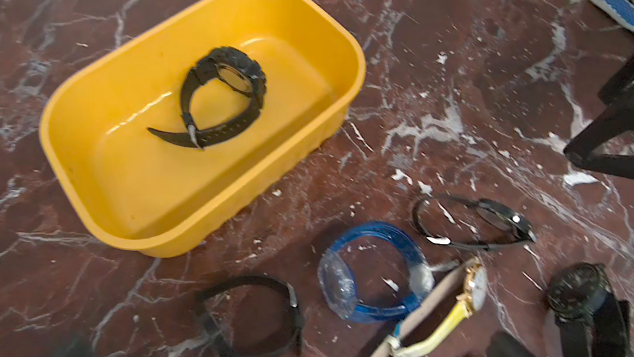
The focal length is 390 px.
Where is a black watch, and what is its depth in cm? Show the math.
Pixel: (591, 315)
Opposite edges: (561, 341), (629, 321)
Apparent size = sqrt((629 - 561)**2 + (341 - 321)**2) = 71 px
Physical size ~ 4.8 cm
Depth = focal length * physical size / apparent size = 390 * 4.8 / 71 = 26.4 cm
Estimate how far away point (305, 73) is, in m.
0.395
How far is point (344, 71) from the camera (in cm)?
35.5
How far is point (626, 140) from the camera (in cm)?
35.6
